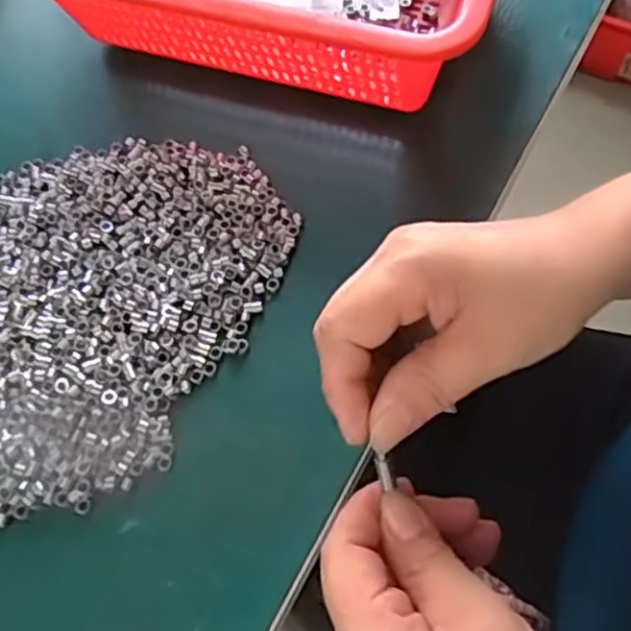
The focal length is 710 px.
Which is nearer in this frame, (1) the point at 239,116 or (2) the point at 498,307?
(2) the point at 498,307

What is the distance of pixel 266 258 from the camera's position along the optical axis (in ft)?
1.331

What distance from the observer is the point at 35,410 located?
0.382 metres

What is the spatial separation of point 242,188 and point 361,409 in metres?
0.199

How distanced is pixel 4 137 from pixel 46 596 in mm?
294

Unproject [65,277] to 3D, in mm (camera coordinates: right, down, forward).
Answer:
(-142, -23, 412)

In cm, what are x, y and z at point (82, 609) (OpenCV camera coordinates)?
(-10.9, 13.5, 35.4)

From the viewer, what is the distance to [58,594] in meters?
0.357

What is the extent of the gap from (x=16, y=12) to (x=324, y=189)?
283mm

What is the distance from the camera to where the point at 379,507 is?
29.6cm

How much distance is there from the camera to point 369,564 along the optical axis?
28.3cm

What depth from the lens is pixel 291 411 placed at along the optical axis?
37.6 cm

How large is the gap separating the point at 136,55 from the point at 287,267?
196 millimetres

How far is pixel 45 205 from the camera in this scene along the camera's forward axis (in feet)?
1.432

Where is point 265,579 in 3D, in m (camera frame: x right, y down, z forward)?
(-0.023, 0.120, 0.347)

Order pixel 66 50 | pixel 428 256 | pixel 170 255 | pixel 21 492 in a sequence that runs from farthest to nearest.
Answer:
pixel 66 50 → pixel 170 255 → pixel 21 492 → pixel 428 256

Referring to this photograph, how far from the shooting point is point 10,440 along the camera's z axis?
37.7 centimetres

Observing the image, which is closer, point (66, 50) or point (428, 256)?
point (428, 256)

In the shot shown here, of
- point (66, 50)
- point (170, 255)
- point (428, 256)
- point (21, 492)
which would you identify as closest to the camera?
point (428, 256)

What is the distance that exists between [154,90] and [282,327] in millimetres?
197

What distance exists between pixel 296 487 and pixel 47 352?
0.502 feet

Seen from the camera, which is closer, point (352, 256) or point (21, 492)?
point (21, 492)

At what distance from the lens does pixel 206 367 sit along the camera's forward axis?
0.389 metres
